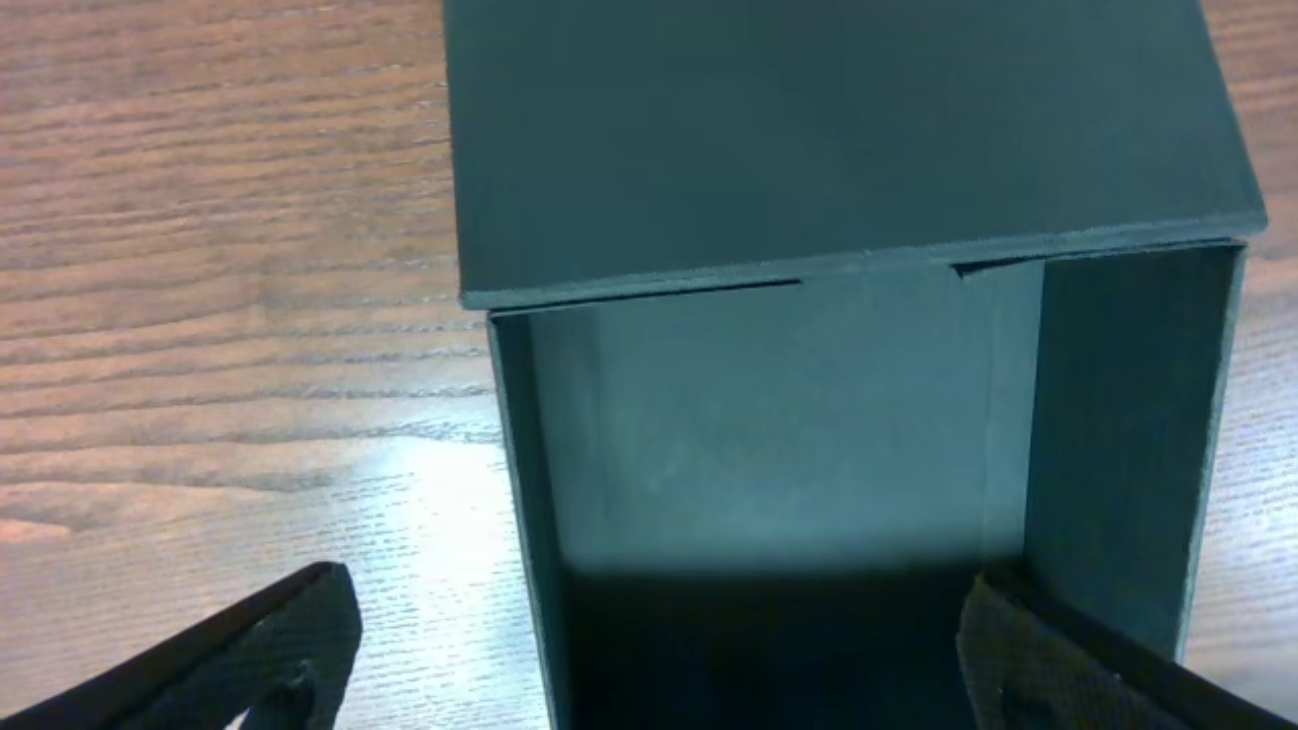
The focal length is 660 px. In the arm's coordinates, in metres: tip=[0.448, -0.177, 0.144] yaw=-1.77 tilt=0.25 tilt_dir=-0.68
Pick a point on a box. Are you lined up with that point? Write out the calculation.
Box: at (854, 256)
Where the gripper would land: (603, 360)
Error right in the image: about 0.056 m
Error up in the image: about 0.044 m
Image right, in the arm's axes = (cos(yaw), sin(yaw)) = (cos(-1.77), sin(-1.77)) = (-0.198, -0.980)
Image up, in the arm's axes = (-sin(yaw), cos(yaw)) = (0.980, -0.198)
Move = error right * image right + error up * image up = 0.056 * (-0.198, -0.980) + 0.044 * (0.980, -0.198) = (0.032, -0.064) m
New position = tip + move = (0.448, -0.177) + (0.032, -0.064) = (0.480, -0.241) m
Distance to move = sqrt(0.032^2 + (-0.064)^2) = 0.072 m
Lined up (within 0.02 m)? 0.072 >= 0.02, so no
